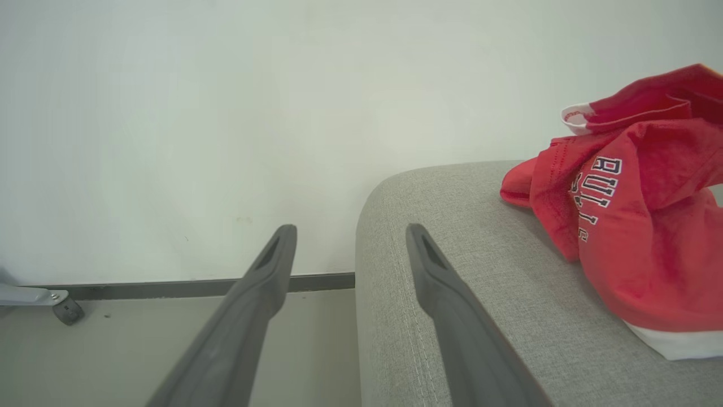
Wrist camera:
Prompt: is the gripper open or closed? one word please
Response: open

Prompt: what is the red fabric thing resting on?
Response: it's resting on a grey upholstered surface that looks like a seat.

Prompt: Please report the distance between the lens and the pale wall near 198,112. (Unit: cm) No need to be exact. Answer in a sentence.
Response: It's 45 cm away.

Prompt: In this picture, how far from the camera is pixel 328,16? (Unit: cm) No need to be exact. Answer in a sentence.
Response: It's about 38 cm away.

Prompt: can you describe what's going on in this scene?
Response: two dark gripper fingers reach in from the bottom, in front of a plain pale wall and a grey floor. a grey upholstered piece fills the lower right, with a bunched-up red and white garment with lettering on it. a caster on a metal leg pokes in at the left edge.

